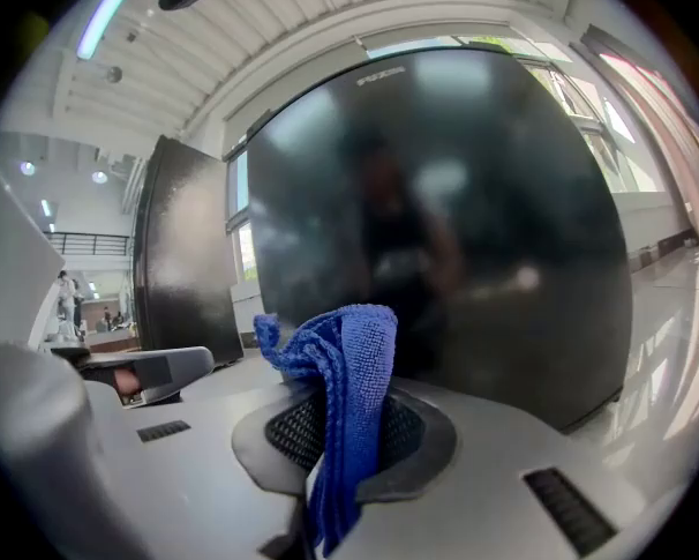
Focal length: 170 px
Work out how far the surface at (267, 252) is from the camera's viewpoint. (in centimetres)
Estimated at 18 cm.
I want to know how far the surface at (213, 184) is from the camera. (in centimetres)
70 cm, roughly.
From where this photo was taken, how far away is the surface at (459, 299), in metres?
The camera is 0.11 m from the surface at (459, 299).
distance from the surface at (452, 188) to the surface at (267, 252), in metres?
Straight line: 0.18 m.
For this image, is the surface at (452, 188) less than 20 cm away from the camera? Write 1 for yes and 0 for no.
1
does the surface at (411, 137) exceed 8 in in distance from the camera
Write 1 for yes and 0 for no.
0
